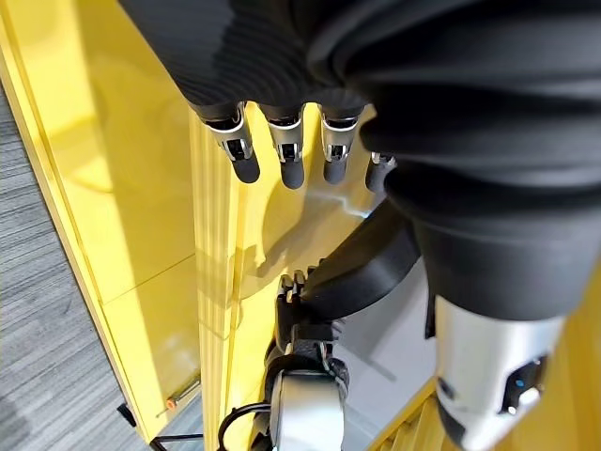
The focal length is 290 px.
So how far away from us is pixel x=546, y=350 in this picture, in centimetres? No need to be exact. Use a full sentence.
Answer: Relative to the camera, pixel x=546, y=350 sits at a depth of 7 cm.
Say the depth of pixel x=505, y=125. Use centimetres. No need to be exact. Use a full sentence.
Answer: The camera sees pixel x=505, y=125 at a depth of 4 cm.
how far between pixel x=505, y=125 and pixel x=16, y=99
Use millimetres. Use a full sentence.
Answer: As the crow flies, pixel x=505, y=125 to pixel x=16, y=99 is 633 mm.
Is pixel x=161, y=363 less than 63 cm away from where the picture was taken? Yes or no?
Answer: No.
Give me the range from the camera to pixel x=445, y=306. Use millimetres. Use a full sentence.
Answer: The distance between the lens and pixel x=445, y=306 is 73 mm.
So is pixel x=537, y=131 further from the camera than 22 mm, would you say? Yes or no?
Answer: Yes.
